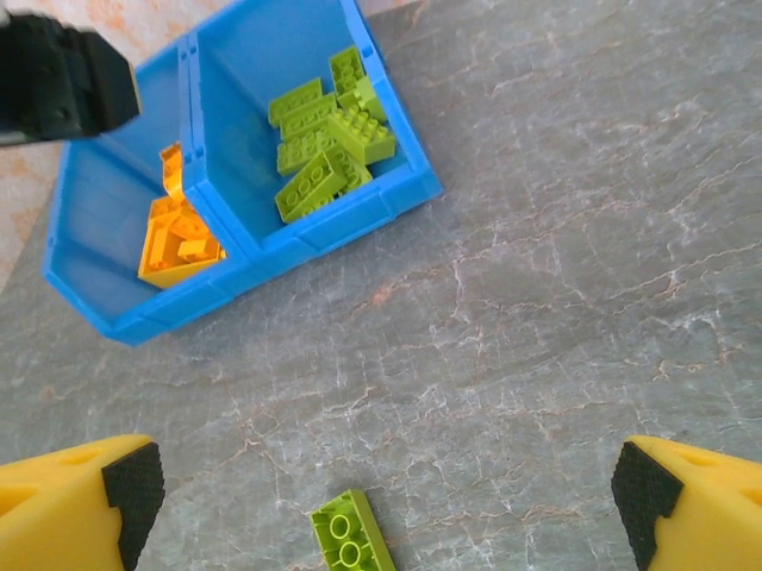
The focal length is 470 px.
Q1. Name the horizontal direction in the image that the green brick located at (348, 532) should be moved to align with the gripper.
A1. right

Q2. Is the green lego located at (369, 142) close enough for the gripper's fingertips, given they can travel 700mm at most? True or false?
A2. true

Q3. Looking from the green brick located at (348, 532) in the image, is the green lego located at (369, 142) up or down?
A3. up

